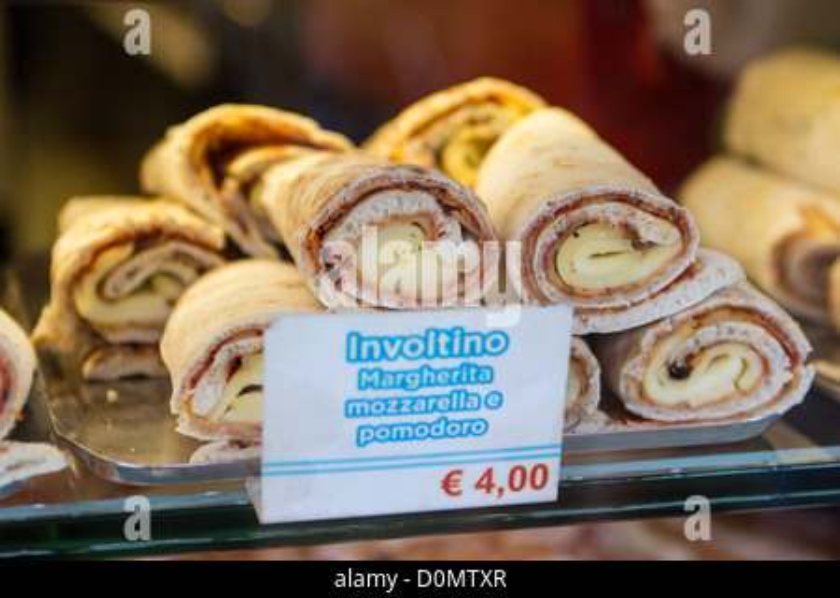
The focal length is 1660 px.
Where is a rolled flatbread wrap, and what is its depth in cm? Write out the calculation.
Pixel: (383, 232)
Edges: (260, 197), (497, 266)
Apparent size = √((497 - 260)² + (266 - 197)²) = 247 px
Real size ≈ 10.2 cm
Distance = focal length × real size / apparent size = 1660 × 10.2 / 247 = 68.6 cm
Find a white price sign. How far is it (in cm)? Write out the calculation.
Pixel: (411, 413)
Edges: (266, 432), (564, 391)
Apparent size = √((564 - 266)² + (432 - 391)²) = 301 px
Real size ≈ 12.3 cm
Distance = focal length × real size / apparent size = 1660 × 12.3 / 301 = 67.8 cm
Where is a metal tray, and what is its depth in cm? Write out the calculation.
Pixel: (165, 456)
Edges: (53, 423), (764, 428)
Apparent size = √((764 - 53)² + (428 - 423)²) = 711 px
Real size ≈ 31.9 cm
Distance = focal length × real size / apparent size = 1660 × 31.9 / 711 = 74.5 cm
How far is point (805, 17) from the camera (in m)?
0.86
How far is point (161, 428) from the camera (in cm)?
74.1
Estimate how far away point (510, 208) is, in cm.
72.4
